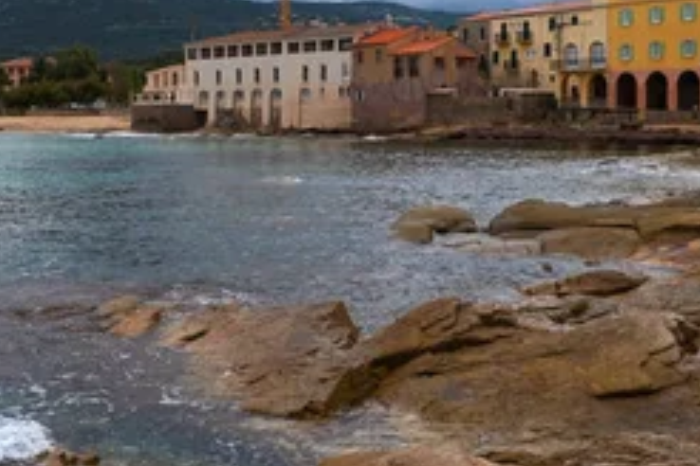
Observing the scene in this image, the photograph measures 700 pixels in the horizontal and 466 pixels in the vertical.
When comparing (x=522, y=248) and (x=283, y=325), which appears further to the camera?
(x=522, y=248)

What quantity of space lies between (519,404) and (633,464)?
3.66 m

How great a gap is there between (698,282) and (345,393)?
8824mm

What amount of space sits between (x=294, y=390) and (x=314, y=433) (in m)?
1.43

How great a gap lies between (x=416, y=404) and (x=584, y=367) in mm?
2492

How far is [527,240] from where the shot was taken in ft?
102

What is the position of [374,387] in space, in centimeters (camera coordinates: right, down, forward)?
(36, 238, 1592)

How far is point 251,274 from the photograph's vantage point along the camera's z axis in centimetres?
2683

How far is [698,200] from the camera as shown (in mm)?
35633

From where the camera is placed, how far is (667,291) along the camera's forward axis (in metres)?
20.3

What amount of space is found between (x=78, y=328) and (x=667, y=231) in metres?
16.7

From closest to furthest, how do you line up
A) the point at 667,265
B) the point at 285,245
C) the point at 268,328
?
the point at 268,328
the point at 667,265
the point at 285,245

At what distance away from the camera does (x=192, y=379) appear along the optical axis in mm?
16970

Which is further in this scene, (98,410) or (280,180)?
(280,180)

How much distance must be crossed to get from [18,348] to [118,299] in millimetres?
3417

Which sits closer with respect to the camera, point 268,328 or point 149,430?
point 149,430

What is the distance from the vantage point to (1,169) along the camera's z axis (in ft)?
218

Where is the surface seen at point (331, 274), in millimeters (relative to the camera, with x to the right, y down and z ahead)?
(-505, 1061, 26711)

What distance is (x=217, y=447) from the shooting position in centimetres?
1374

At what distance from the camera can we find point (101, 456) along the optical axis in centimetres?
1336

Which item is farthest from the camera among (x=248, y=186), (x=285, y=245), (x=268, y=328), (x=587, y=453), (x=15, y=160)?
(x=15, y=160)

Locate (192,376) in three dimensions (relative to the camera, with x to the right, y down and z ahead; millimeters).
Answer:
(-2661, 2394, 17124)

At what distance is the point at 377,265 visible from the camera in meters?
27.8
